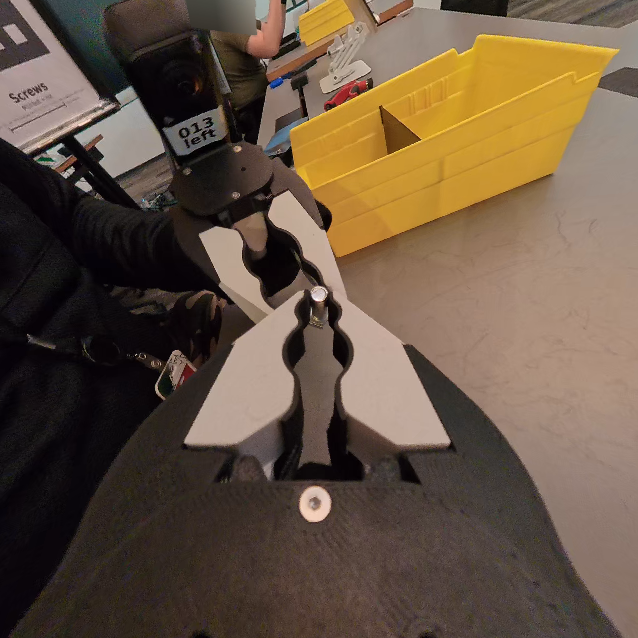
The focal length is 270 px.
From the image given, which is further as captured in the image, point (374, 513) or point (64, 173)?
point (64, 173)

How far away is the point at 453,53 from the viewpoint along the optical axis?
363 mm

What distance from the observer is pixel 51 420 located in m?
0.18

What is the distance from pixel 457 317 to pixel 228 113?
6.227 ft

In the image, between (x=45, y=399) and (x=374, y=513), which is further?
(x=45, y=399)

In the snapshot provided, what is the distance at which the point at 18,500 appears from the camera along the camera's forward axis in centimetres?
16.5

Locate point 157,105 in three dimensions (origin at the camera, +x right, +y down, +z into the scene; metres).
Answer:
(-0.089, -0.118, 0.147)

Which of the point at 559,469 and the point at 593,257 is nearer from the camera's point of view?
the point at 559,469

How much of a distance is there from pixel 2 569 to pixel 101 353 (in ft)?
0.45

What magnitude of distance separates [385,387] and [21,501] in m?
0.24

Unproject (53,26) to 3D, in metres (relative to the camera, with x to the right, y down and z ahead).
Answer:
(-0.440, -0.483, 0.443)

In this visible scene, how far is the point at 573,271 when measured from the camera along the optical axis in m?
0.23

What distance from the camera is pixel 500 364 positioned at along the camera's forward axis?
0.21 m

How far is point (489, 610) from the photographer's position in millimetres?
38

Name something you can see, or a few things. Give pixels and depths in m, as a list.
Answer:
- dark divider [397,133]: 0.363 m

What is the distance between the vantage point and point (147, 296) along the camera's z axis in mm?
1957

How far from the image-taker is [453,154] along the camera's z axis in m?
0.26

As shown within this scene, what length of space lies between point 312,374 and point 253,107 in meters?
2.15
